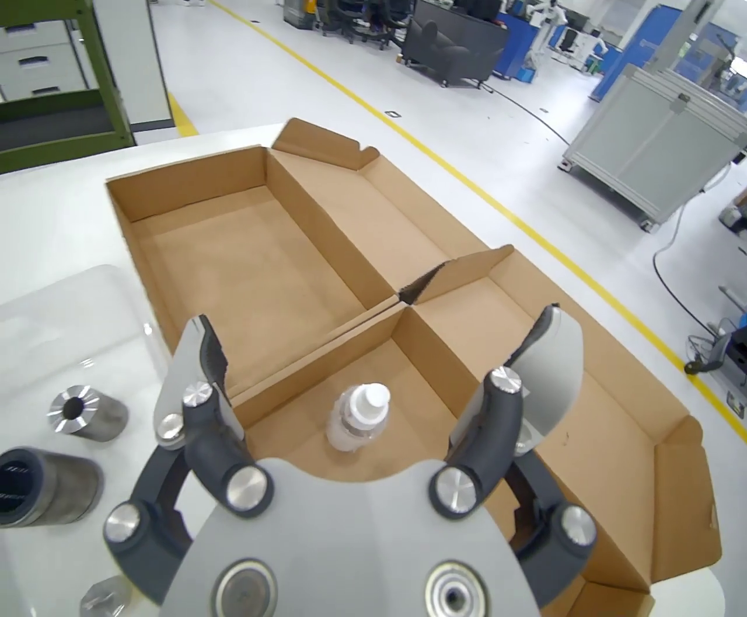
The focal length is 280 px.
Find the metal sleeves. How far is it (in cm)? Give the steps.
Location: (88, 412)
Endpoints: (82, 438), (94, 388)
Size in the image = sqrt((94 - 82)**2 + (438 - 388)**2) = 51 px
Actual size ~ 4.0 cm
Distance = focal length * actual size / size in the image = 280 * 4.0 / 51 = 22.0 cm
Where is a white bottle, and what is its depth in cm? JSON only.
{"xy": [356, 418], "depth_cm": 18.1}
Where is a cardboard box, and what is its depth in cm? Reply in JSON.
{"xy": [585, 443], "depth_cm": 26.3}
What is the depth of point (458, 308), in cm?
32.5
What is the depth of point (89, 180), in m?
0.41
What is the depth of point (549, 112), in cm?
295.8
